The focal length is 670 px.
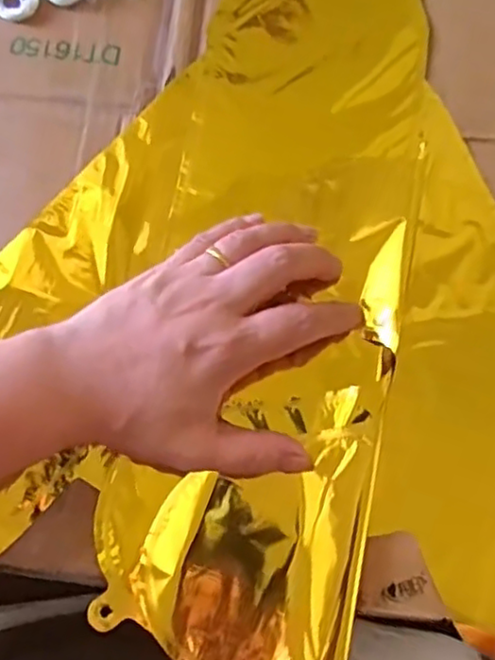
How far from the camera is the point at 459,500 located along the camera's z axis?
1.061 ft

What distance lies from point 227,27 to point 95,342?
0.213 meters

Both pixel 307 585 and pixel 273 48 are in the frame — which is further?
pixel 273 48

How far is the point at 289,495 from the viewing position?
0.319 metres

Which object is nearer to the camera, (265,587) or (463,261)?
(265,587)

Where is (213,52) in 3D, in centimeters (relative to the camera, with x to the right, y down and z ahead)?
(-2.0, -15.9, 38.7)

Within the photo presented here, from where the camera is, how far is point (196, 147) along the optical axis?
0.369 meters

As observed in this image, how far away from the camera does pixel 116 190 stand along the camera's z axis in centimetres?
36.1

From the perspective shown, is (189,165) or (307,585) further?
(189,165)

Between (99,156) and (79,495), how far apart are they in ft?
0.597

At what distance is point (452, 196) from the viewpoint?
36.0 cm

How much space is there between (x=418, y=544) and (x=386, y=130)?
0.216 metres

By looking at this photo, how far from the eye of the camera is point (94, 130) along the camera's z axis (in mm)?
368

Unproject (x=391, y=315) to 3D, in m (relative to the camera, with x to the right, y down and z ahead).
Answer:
(0.071, -0.007, 0.340)

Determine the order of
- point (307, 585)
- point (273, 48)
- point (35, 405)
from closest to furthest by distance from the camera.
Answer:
point (35, 405) < point (307, 585) < point (273, 48)

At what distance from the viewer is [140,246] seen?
35.3cm

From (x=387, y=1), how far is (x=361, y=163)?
0.110 meters

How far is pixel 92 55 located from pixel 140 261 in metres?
0.132

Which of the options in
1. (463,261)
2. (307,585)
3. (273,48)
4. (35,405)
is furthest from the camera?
(273,48)

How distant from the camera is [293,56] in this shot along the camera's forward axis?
0.389 m

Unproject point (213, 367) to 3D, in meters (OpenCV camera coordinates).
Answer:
(-0.015, 0.017, 0.295)

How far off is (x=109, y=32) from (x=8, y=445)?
251 mm

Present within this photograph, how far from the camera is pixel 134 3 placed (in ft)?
1.308
